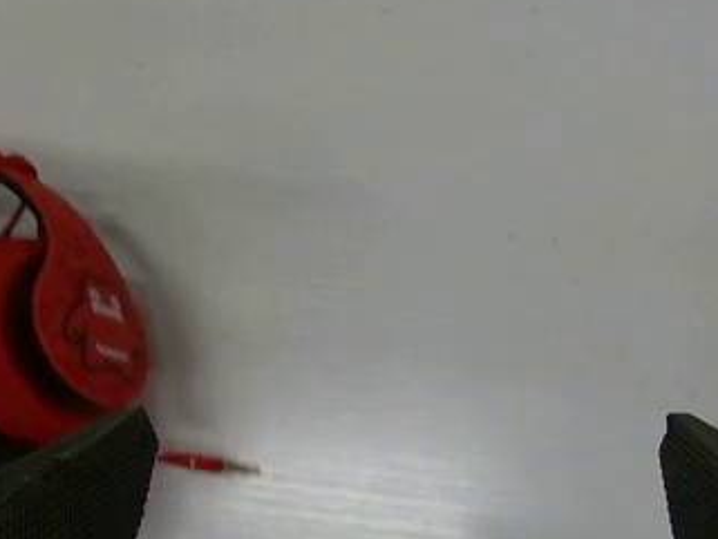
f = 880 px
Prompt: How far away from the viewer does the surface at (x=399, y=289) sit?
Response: 36.3 cm

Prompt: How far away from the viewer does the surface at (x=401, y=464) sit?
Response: 34.0 cm

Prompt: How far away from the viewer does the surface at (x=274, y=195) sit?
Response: 39.2 cm

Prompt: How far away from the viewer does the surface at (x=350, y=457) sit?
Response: 34.7 cm

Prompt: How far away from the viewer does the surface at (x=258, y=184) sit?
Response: 39.6 cm

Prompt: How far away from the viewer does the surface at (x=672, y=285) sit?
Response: 33.3 cm

